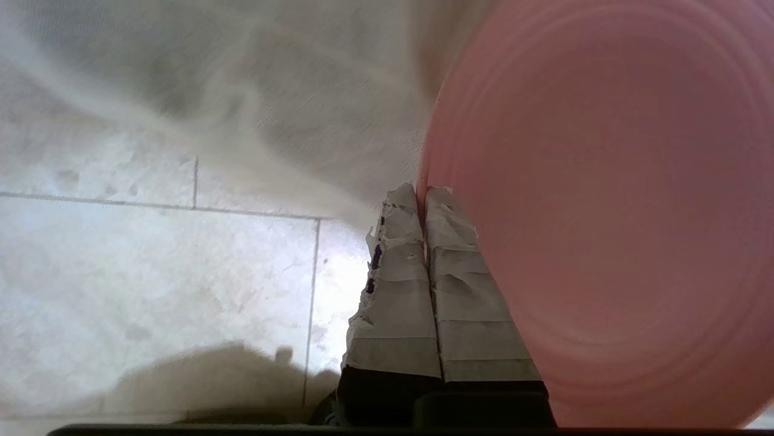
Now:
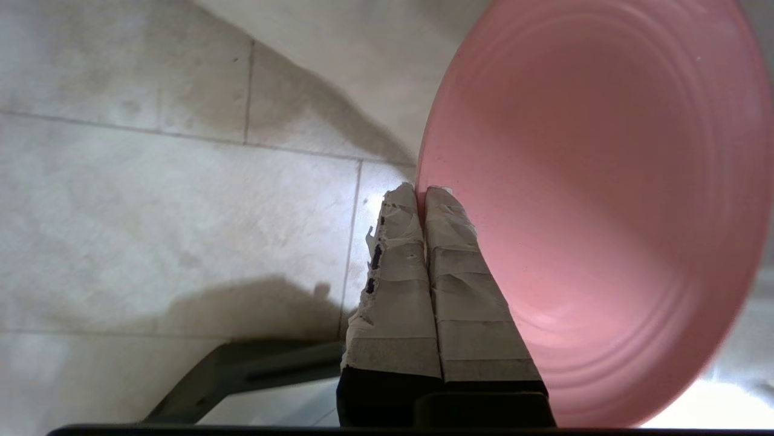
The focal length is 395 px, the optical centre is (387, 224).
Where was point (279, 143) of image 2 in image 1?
[230, 206]
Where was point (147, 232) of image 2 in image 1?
[90, 305]
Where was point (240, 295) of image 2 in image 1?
[195, 365]
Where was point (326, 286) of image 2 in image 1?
[289, 350]
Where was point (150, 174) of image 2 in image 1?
[92, 245]
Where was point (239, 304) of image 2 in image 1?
[194, 375]
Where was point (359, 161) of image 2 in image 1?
[317, 220]
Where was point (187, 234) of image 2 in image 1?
[134, 305]
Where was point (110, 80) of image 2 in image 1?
[45, 150]
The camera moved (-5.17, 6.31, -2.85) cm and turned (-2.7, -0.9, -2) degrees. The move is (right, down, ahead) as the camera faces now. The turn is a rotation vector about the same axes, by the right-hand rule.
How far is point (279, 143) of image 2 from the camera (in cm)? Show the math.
Same point in image 1: (230, 206)
Lens distortion: small
Without the rotation = (230, 206) rotated by (2.7, 0.9, 2) degrees = (238, 182)
Shift in x = 238 - 279 = -41 px
Pixels from centre = 238 - 387 = -149 px
Depth = (focal length × move right - pixels from centre × move ahead) / shift = (395 × (-5.17) - (-149) × (-2.85)) / (-41) = (-2042.15 - 424.65) / (-41) = -2466.8 / (-41) = 60.2 cm
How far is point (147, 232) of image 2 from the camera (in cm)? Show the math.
Same point in image 1: (90, 305)
Lens distortion: small
Without the rotation = (90, 305) rotated by (2.7, 0.9, 2) degrees = (100, 275)
Shift in x = 100 - 147 = -47 px
Pixels from centre = 100 - 387 = -287 px
Depth = (focal length × move right - pixels from centre × move ahead) / shift = (395 × (-5.17) - (-287) × (-2.85)) / (-47) = (-2042.15 - 817.95) / (-47) = -2860.1 / (-47) = 60.9 cm
